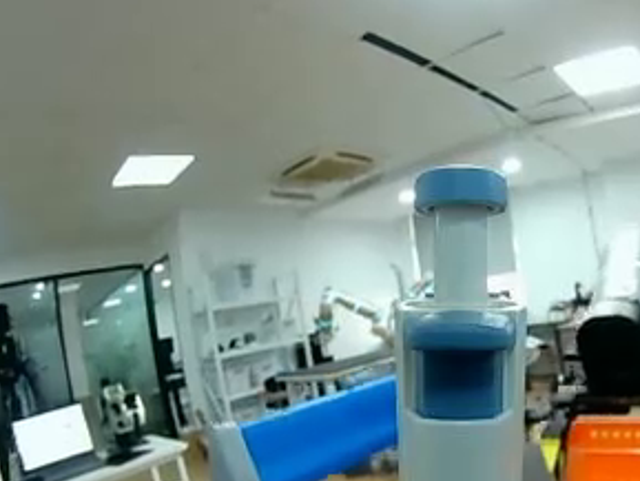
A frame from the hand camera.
1. Checking: how far is the pipette located at (459, 462) from the surface at (534, 289)?
Measured point to point, the pipette located at (459, 462) and the surface at (534, 289) are 596 cm apart.
2. Distance of the pipette located at (459, 462) from the lens?
The pipette located at (459, 462) is at a depth of 7 cm.
3. depth from camera for the surface at (147, 231)
The camera's distance to the surface at (147, 231) comes out to 561 cm.
